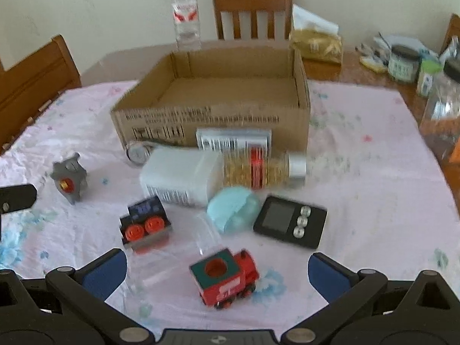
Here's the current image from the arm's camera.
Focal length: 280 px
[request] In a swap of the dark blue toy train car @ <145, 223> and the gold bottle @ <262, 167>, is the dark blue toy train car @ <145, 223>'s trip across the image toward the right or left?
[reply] right
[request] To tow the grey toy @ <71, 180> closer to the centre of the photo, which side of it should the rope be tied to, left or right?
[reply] right
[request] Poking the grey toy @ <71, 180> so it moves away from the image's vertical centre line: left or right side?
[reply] right
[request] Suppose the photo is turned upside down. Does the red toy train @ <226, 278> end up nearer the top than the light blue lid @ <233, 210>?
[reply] yes
